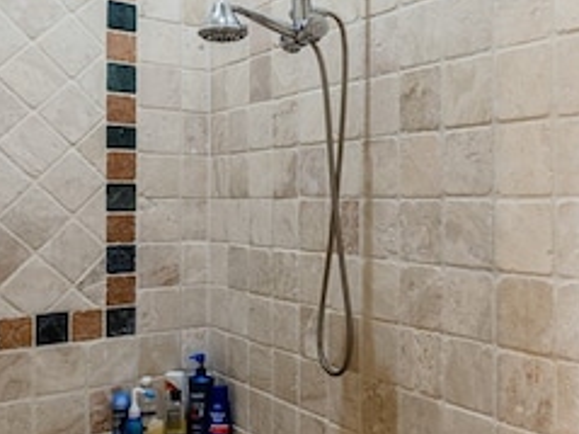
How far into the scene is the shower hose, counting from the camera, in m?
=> 1.88
